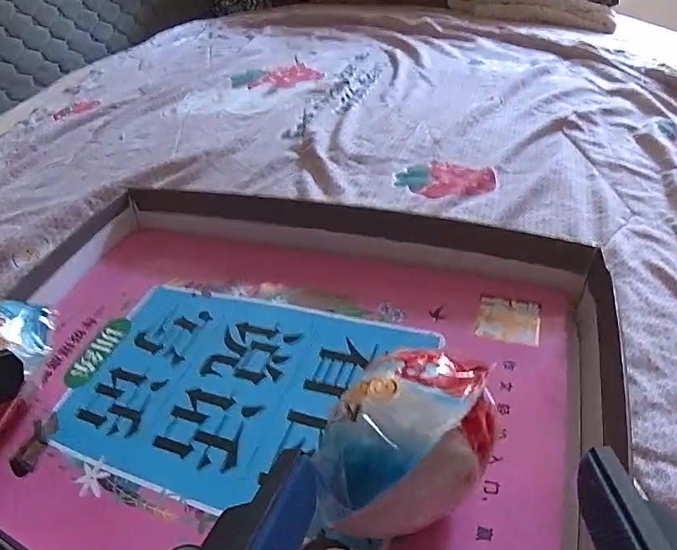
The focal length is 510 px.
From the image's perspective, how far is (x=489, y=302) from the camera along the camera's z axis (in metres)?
0.246

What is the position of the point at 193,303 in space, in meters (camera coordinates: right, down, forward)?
(-0.079, 0.014, 0.266)

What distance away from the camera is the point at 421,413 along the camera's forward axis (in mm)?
134

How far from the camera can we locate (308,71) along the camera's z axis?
568 millimetres

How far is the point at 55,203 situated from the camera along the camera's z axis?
37.5cm

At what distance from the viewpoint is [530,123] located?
1.409 ft

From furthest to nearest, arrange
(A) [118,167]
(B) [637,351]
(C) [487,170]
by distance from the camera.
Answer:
(A) [118,167], (C) [487,170], (B) [637,351]

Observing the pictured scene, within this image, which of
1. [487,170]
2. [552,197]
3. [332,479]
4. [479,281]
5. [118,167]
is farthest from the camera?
[118,167]

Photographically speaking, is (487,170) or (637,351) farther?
(487,170)

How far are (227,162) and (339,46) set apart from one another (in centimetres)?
35.7

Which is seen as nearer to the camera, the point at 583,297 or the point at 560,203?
the point at 583,297

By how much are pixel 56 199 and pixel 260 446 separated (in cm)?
31.7

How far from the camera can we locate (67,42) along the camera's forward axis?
32.05 inches

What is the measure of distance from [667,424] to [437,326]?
117mm

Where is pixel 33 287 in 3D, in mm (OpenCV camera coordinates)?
(-183, 2, 259)

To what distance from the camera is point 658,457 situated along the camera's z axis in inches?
6.45

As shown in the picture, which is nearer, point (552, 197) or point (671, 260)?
point (671, 260)

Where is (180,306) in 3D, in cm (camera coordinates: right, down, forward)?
(-8.6, 1.5, 26.5)

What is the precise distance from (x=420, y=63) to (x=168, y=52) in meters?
0.416

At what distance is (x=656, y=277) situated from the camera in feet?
0.842

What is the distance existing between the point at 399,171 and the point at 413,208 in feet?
0.161

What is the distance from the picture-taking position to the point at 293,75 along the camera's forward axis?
56.2 centimetres

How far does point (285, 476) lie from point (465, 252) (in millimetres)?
188
